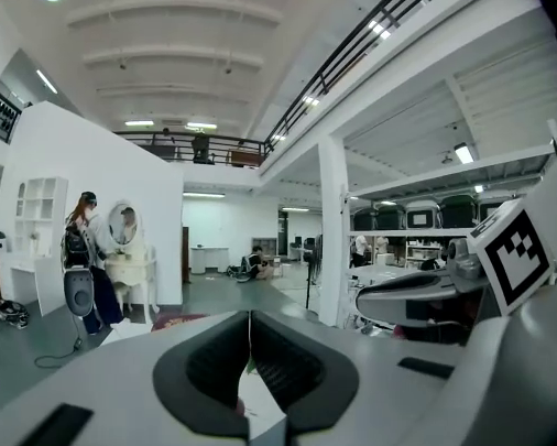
**Question:** Guess how far the spot at pixel (339, 162) is from the lens.
(1) 4.2 m
(2) 2.9 m
(3) 1.4 m
(4) 2.1 m
**Answer:** (4) 2.1 m

**Question:** How far into the scene is the spot at pixel (254, 159), counting from the camera?
(1) 3.1 m
(2) 4.4 m
(3) 6.2 m
**Answer:** (2) 4.4 m

**Question:** How much distance lies between the spot at pixel (138, 152) and the spot at pixel (254, 159), point to point?
(1) 5.8 m
(2) 1.5 m
(3) 3.0 m
**Answer:** (3) 3.0 m

**Question:** How far from the camera would you say the spot at pixel (185, 99) is?
(1) 4.8 m
(2) 2.6 m
**Answer:** (1) 4.8 m

**Question:** What distance separates the spot at pixel (237, 78) from the camera?
(1) 14.8 m
(2) 4.5 m
(3) 6.7 m
(4) 9.9 m
**Answer:** (2) 4.5 m

**Question:** Checking: how far is the spot at pixel (185, 99) from the spot at pixel (237, 78)?
(1) 1.5 m
(2) 2.2 m
**Answer:** (2) 2.2 m

**Question:** What's the length of the vector from the spot at pixel (280, 96) to the spot at pixel (277, 206)?
(1) 3.7 m
(2) 5.3 m
**Answer:** (1) 3.7 m

